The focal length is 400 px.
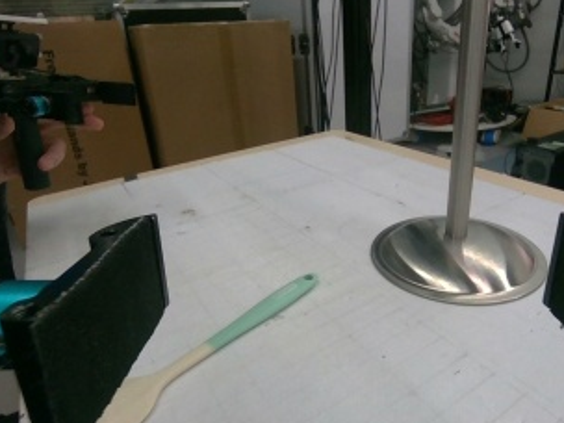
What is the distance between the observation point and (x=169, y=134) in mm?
1912

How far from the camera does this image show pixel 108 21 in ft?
5.718

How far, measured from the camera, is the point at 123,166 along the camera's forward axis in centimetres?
194.2

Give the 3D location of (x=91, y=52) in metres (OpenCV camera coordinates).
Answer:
(-0.793, -0.667, 1.747)

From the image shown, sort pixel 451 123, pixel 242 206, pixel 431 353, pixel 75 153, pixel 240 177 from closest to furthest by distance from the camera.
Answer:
pixel 431 353 → pixel 242 206 → pixel 240 177 → pixel 75 153 → pixel 451 123

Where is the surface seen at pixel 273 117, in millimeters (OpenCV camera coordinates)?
(-39, -491, 2127)

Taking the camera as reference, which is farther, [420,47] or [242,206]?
[420,47]

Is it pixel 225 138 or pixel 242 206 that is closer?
pixel 242 206

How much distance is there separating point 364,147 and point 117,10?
167.3 cm

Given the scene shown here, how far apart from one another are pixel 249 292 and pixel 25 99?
0.251m

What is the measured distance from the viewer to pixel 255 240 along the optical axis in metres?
0.415

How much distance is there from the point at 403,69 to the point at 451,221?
7.862ft

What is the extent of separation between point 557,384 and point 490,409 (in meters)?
0.045

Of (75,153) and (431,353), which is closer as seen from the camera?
(431,353)

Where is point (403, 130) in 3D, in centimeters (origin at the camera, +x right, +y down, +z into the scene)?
(81.4, -53.9, 264.1)

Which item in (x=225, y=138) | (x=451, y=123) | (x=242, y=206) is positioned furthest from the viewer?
(x=451, y=123)

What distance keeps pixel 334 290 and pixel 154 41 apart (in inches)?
68.96

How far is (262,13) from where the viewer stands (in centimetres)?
227.3

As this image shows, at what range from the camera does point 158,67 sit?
5.928 ft

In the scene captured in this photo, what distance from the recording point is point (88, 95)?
1.369 ft

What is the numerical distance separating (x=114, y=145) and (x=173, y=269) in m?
1.694

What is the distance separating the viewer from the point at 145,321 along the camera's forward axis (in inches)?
3.46

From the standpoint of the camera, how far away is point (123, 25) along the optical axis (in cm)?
185.1
